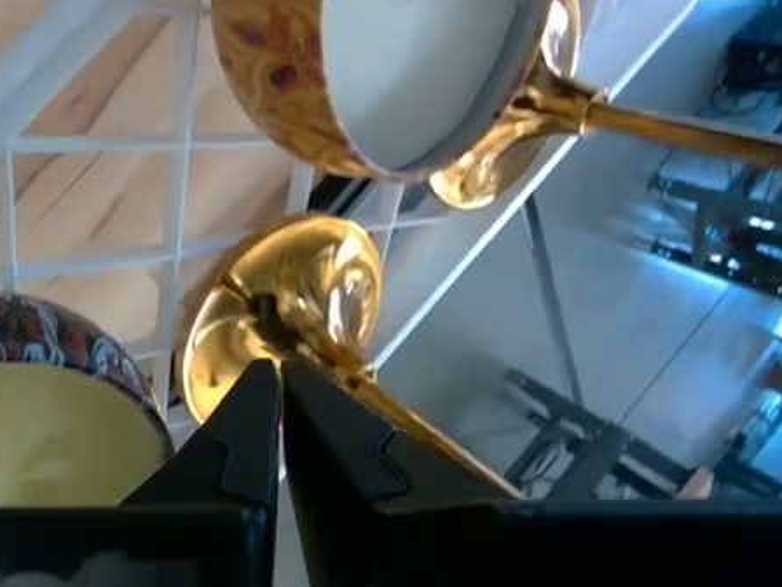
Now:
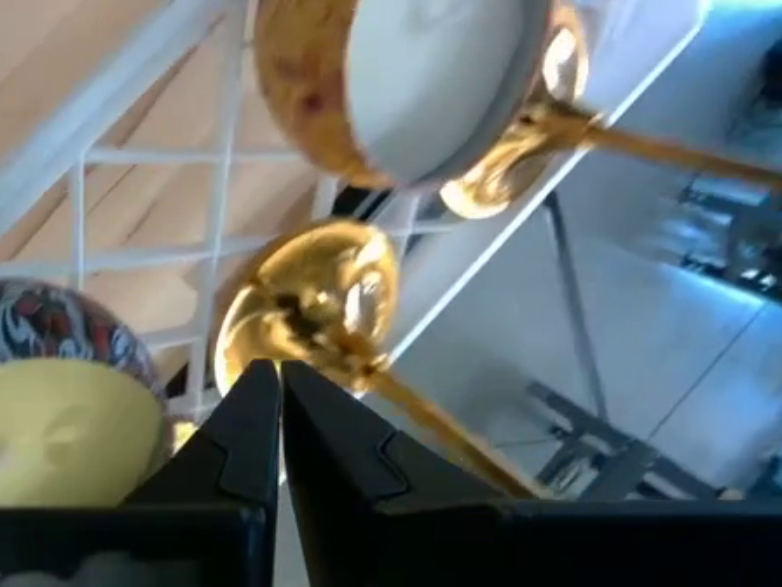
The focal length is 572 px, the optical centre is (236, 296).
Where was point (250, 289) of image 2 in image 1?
[220, 292]
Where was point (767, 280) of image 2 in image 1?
[732, 264]
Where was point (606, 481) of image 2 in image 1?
[582, 464]
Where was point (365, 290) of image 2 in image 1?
[348, 290]
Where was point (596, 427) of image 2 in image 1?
[571, 412]
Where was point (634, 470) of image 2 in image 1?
[609, 453]
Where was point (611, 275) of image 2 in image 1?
[584, 262]
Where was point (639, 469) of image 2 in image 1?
[614, 451]
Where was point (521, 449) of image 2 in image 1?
[499, 437]
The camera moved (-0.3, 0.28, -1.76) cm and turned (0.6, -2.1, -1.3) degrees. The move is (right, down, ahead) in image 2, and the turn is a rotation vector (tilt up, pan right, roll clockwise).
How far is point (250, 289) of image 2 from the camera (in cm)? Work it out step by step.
Same point in image 1: (220, 292)
Lens distortion: small
Without the rotation = (220, 292) rotated by (-0.6, 2.1, 1.3) degrees = (241, 298)
Shift in x = 241 - 250 = -9 px, too small to triangulate
Depth ≈ 15.5 cm
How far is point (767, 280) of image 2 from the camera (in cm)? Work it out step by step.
Same point in image 1: (732, 264)
Lens distortion: small
Without the rotation = (732, 264) rotated by (-0.6, 2.1, 1.3) degrees = (770, 281)
Shift in x = 770 - 767 = 3 px, too small to triangulate
Depth ≈ 250.9 cm
